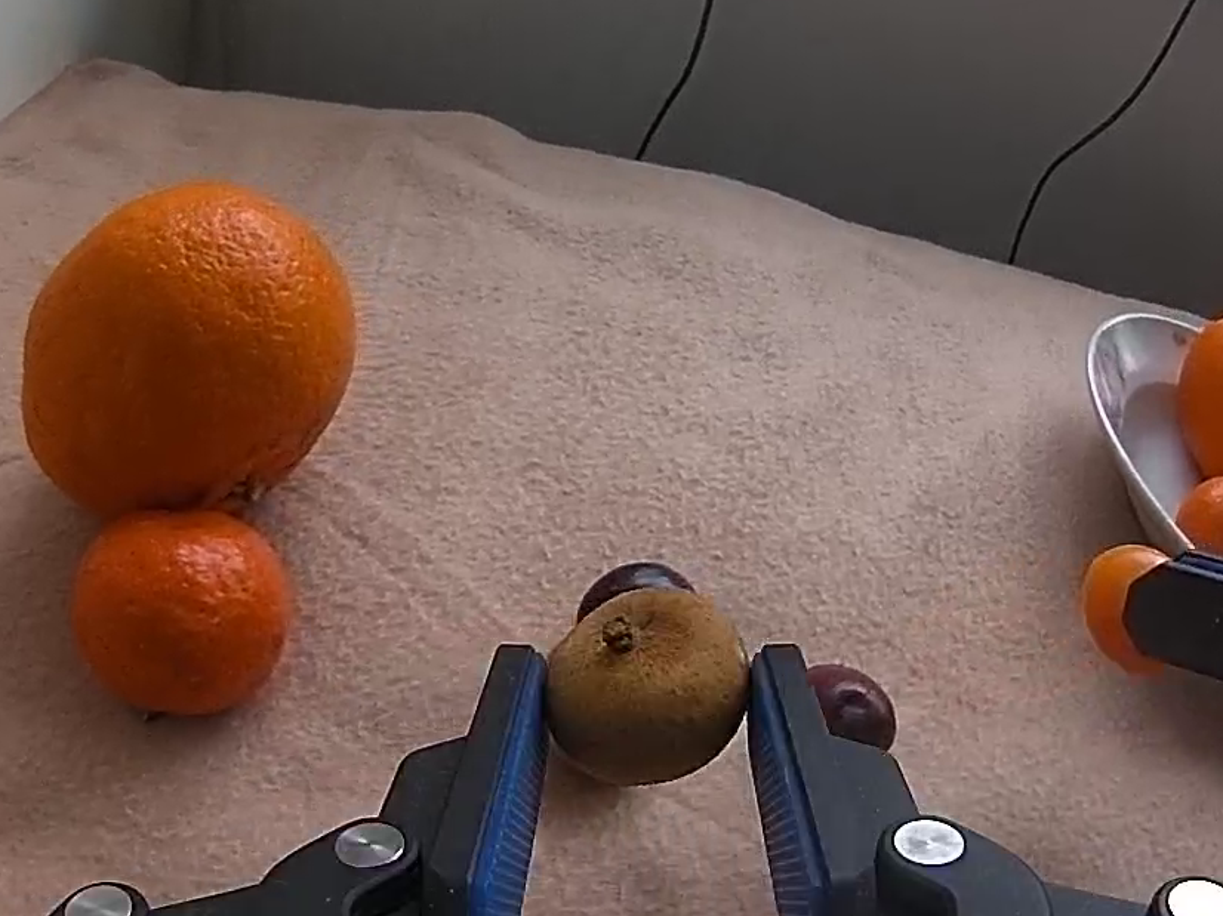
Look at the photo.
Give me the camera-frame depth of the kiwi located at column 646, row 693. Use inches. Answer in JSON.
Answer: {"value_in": 4.3}
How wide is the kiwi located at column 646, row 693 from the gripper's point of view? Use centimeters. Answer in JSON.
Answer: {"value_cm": 2.6}
